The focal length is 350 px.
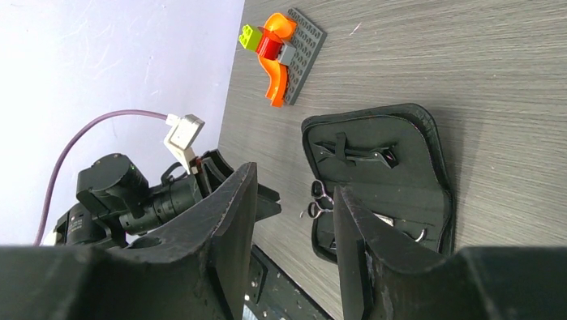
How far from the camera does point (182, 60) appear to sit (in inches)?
32.68

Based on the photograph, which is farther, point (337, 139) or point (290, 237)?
point (290, 237)

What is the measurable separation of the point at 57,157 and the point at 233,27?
485 millimetres

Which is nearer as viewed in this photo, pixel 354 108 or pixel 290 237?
pixel 354 108

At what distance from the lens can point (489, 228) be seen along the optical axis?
0.946 feet

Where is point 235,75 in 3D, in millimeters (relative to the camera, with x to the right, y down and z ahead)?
(-108, -193, 805)

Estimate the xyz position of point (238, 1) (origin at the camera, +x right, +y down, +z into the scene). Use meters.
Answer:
(-0.111, -0.391, 0.857)

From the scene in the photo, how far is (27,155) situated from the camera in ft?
2.406

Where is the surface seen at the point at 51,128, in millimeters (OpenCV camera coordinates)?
(-474, -65, 742)

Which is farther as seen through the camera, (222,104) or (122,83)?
(222,104)

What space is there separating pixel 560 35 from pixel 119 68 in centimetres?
77.7

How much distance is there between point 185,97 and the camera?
0.857 metres

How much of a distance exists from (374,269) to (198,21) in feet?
2.823

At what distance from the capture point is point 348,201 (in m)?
0.116

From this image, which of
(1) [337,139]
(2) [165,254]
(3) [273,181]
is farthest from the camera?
(3) [273,181]

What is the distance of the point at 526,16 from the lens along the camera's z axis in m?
0.275

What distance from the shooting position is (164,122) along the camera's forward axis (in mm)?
842

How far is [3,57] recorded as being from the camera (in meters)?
0.679

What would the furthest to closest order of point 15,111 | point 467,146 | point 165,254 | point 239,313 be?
point 15,111 → point 467,146 → point 239,313 → point 165,254

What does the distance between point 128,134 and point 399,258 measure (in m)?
0.836

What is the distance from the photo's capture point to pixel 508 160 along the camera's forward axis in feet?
0.917

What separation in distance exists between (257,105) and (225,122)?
16.4 cm

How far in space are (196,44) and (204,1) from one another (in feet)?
0.336
